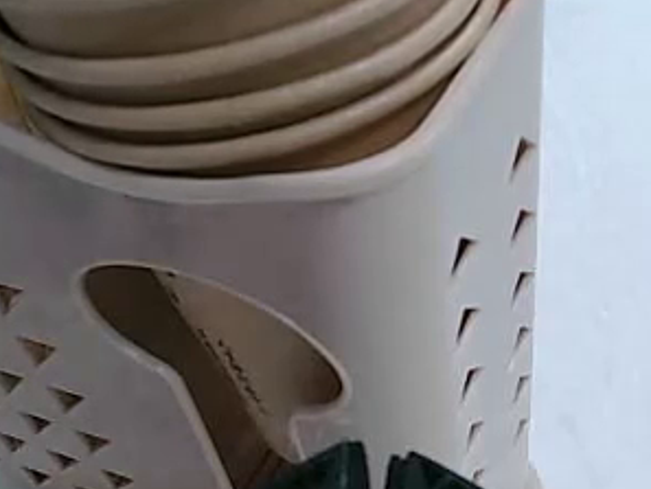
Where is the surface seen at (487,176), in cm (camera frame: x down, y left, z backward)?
(-1.0, -2.5, -15.1)

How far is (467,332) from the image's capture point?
16.7cm

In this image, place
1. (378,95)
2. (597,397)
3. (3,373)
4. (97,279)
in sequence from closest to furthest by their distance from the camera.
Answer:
1. (378,95)
2. (97,279)
3. (3,373)
4. (597,397)

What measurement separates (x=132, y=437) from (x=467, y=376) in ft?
0.247

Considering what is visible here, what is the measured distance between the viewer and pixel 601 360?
29.3 cm

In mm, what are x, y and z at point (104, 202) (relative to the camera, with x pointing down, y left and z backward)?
(-6, 31, -147)

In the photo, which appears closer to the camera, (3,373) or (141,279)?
(141,279)

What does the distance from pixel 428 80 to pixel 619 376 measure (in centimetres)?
18.5

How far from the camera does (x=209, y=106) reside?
0.124m

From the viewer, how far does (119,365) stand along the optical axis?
0.611ft

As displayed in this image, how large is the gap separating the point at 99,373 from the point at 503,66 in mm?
99

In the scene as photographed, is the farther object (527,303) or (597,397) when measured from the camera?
(597,397)

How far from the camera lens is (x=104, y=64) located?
0.413ft

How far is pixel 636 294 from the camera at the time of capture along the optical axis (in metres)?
0.309

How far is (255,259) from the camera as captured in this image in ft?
0.453

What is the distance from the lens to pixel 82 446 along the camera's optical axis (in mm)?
227

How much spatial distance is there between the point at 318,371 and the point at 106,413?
6.3cm

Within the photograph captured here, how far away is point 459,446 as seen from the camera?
0.590 feet

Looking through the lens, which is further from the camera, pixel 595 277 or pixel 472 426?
pixel 595 277

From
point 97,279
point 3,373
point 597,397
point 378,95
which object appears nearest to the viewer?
point 378,95

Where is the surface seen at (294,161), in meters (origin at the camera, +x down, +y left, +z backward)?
(-0.011, 0.004, -0.131)

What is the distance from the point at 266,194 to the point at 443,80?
29 millimetres
